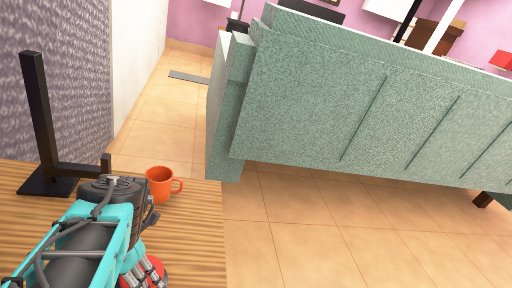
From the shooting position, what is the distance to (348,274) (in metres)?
1.719

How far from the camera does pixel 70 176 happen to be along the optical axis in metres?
0.721

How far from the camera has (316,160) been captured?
1.729 m

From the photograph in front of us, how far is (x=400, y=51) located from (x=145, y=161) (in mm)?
1962

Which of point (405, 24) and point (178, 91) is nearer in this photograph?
point (178, 91)

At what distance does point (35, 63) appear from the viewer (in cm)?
54.8

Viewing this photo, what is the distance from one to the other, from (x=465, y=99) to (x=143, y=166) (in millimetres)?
2348

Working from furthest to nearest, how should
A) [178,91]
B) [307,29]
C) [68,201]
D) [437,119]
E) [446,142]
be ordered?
[178,91] > [446,142] > [437,119] > [307,29] > [68,201]

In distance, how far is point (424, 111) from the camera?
163.6 centimetres

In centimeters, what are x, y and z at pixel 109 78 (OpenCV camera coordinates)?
(-110.5, -49.4, 190.2)

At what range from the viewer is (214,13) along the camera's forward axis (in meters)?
4.748

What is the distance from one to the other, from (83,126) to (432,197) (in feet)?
11.349

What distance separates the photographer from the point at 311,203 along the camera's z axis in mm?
2229

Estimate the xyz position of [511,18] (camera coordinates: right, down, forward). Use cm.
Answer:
(397.6, -195.3, 392.4)

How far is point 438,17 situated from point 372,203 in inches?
191.34

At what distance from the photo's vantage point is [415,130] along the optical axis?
1716 mm

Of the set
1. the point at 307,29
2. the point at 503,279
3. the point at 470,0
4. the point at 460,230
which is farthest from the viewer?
the point at 470,0

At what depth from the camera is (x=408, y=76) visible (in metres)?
1.472

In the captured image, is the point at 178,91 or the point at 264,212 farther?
the point at 178,91

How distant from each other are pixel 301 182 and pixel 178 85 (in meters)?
2.242

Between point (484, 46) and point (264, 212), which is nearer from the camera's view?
point (264, 212)

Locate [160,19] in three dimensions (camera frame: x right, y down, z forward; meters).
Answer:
(-1.419, -1.850, 3.747)

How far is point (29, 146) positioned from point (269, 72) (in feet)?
3.644
